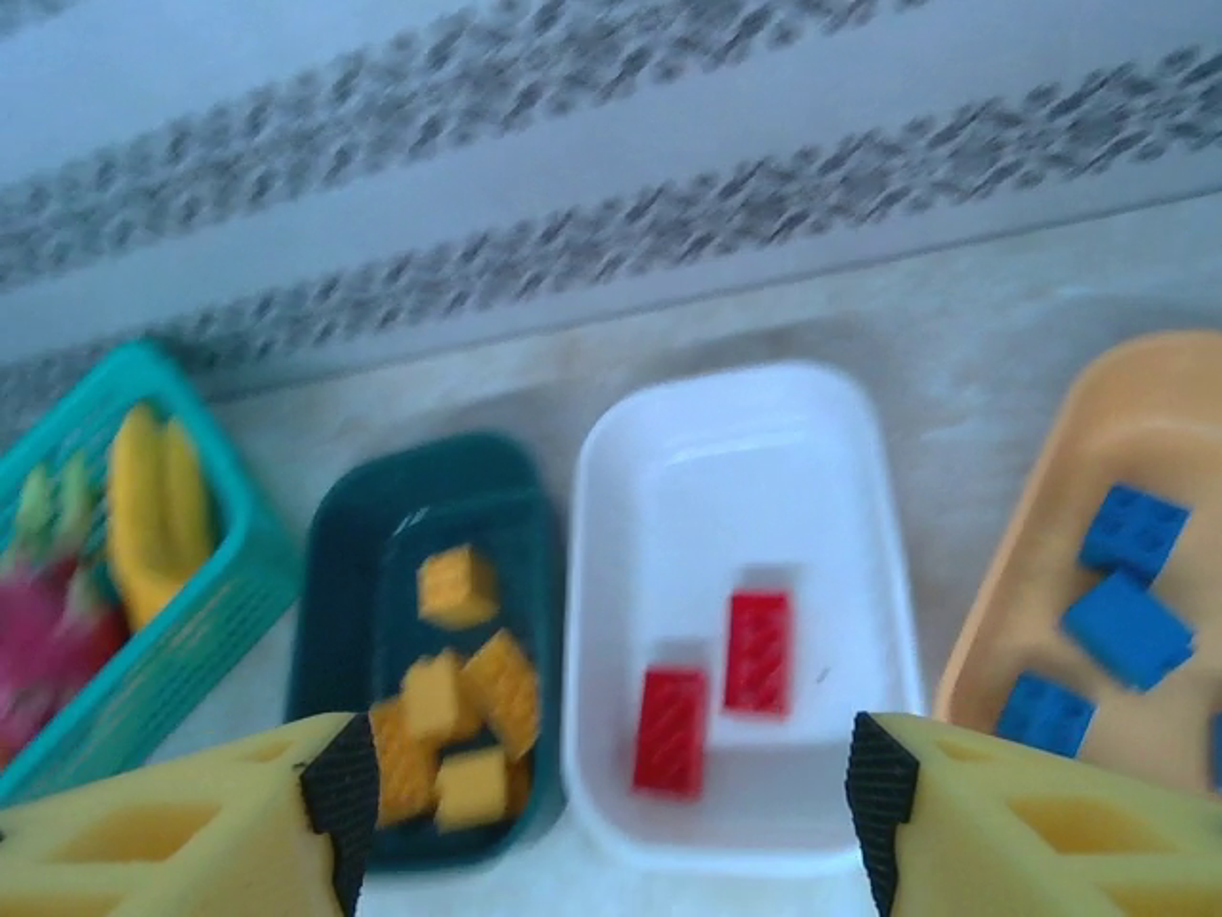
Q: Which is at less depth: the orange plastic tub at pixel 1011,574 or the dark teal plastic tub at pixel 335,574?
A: the orange plastic tub
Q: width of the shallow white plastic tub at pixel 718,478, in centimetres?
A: about 16.7cm
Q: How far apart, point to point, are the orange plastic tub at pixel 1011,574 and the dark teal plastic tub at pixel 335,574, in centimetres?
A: about 38.8cm
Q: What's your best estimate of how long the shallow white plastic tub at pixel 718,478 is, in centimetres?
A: about 25.0cm
